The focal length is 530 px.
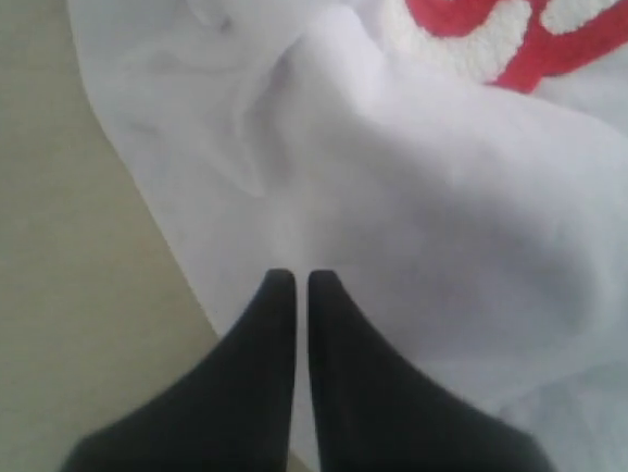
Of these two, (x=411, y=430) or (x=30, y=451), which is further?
(x=30, y=451)

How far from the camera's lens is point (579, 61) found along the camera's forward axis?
0.529ft

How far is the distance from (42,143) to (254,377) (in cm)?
10.0

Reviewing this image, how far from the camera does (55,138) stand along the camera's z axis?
142mm

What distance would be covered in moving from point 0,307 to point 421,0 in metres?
0.143

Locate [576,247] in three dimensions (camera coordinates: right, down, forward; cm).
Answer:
(6.7, 0.3, 14.0)

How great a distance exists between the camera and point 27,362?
0.483ft

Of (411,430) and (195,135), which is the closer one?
(411,430)

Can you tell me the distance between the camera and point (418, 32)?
151 millimetres

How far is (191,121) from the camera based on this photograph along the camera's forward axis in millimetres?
144

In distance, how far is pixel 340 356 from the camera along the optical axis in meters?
0.085

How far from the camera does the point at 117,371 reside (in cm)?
15.1

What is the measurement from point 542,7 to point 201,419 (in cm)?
15.1

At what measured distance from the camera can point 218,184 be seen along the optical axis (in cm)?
14.9

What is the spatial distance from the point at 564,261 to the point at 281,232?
0.074 m

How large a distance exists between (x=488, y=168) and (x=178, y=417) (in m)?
0.097

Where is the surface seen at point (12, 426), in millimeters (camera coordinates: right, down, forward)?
(-82, 52, 148)

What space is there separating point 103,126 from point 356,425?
4.40 inches

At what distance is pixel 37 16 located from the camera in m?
0.138

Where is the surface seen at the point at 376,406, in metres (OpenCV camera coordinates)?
(0.008, 0.022, 0.072)
